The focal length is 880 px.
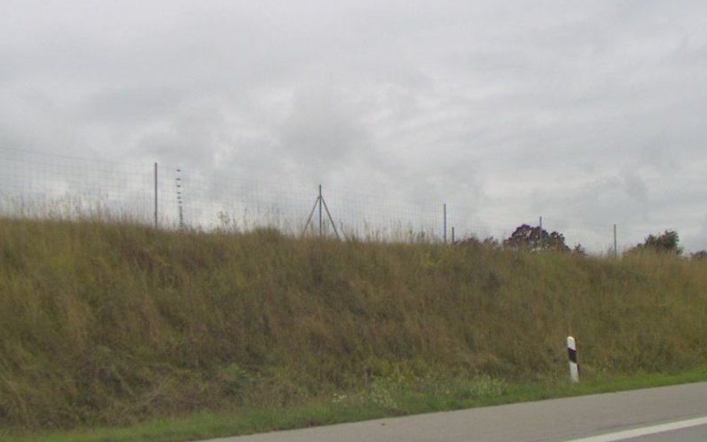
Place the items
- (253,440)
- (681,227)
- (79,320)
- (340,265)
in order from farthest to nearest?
1. (681,227)
2. (340,265)
3. (79,320)
4. (253,440)

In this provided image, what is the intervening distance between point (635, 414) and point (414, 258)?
10.7 meters

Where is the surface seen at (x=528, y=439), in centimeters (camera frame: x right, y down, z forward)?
(196, 237, 992)

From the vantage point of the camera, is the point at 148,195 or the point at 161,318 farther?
the point at 148,195

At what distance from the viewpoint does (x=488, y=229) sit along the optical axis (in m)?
27.7

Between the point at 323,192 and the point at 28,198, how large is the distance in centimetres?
814

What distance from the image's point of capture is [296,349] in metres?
16.7

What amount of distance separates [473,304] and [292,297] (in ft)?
18.6

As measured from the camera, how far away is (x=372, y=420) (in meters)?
11.5

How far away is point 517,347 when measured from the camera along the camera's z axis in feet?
70.4

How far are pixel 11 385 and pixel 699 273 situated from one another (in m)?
29.6

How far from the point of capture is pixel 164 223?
18726 millimetres

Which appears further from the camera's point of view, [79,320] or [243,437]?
[79,320]

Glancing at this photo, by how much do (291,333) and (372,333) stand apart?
2166 mm

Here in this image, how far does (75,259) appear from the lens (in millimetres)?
15755

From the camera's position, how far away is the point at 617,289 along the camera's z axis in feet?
94.3

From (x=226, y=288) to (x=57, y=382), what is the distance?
5077 millimetres

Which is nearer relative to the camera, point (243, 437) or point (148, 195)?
point (243, 437)

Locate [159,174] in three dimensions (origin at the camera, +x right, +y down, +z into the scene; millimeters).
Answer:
(-4264, -981, 18978)

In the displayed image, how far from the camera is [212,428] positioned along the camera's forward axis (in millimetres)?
9996

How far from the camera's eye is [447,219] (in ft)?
85.7

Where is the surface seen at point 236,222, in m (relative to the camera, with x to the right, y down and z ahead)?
(-2.72, 0.04, 20.28)

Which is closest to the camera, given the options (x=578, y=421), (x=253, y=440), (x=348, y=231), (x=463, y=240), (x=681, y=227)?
(x=253, y=440)
